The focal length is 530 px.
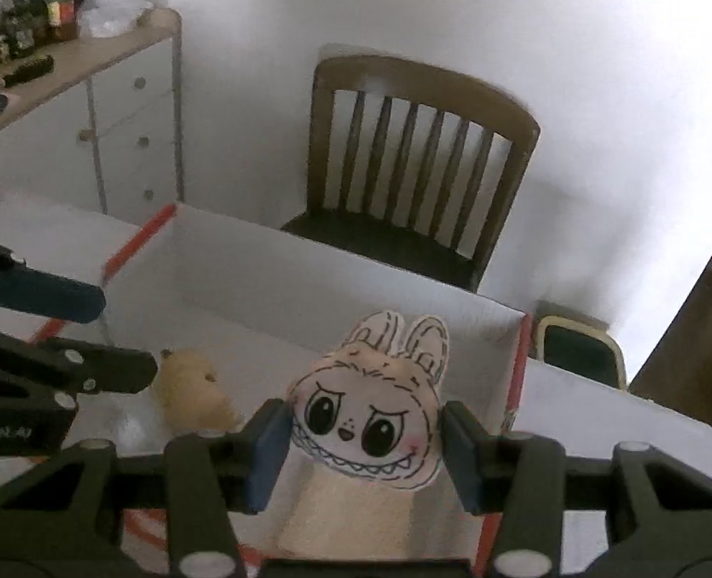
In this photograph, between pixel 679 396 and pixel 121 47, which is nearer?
pixel 121 47

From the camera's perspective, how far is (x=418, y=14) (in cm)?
91.7

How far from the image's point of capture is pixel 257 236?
38.4 cm

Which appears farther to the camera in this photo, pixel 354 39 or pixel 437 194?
pixel 437 194

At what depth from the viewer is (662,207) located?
1.006m

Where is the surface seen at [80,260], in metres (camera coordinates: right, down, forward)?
(-0.276, -0.029, 0.485)

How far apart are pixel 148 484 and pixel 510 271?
1210 mm

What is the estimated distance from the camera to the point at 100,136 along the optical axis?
907 millimetres

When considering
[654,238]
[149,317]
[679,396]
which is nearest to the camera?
[149,317]

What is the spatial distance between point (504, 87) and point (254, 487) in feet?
3.318

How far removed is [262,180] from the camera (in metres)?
1.252

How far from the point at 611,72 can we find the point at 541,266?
1.583ft

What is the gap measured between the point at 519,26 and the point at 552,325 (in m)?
0.687

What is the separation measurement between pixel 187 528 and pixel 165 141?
122.8 centimetres

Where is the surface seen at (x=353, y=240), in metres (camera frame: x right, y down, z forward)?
(-0.005, -0.102, 1.122)

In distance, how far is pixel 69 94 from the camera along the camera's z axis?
2.549 ft

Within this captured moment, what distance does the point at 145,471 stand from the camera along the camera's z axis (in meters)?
0.087

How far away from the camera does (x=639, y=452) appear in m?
0.084

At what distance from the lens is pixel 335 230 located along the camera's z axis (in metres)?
1.143

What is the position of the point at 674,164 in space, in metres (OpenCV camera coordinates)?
(0.654, -0.257, 0.939)

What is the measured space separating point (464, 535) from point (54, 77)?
3.031 ft

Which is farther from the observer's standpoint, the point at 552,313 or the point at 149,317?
the point at 552,313

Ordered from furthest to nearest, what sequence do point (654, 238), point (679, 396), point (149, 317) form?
point (679, 396) → point (654, 238) → point (149, 317)
